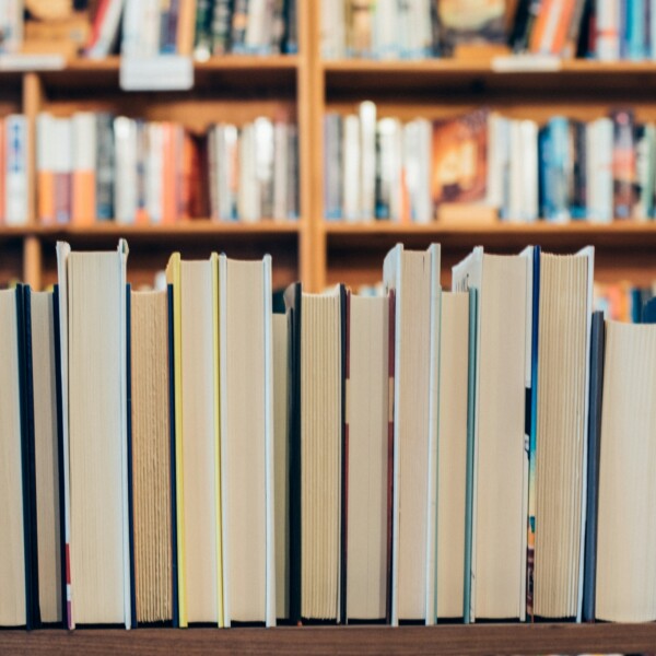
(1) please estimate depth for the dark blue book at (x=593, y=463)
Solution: 85.5 cm
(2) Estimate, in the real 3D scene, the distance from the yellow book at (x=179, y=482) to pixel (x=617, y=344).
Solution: 29.4 cm
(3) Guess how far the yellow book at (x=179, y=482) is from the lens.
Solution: 84.6 cm
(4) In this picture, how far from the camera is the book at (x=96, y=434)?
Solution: 84.2 cm
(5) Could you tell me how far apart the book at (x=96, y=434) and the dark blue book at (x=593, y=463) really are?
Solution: 31.7 cm
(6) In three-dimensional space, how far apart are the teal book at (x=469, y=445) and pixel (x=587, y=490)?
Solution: 8.1 cm
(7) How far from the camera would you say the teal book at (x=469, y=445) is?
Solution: 85.8 cm
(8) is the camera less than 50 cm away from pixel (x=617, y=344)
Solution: no
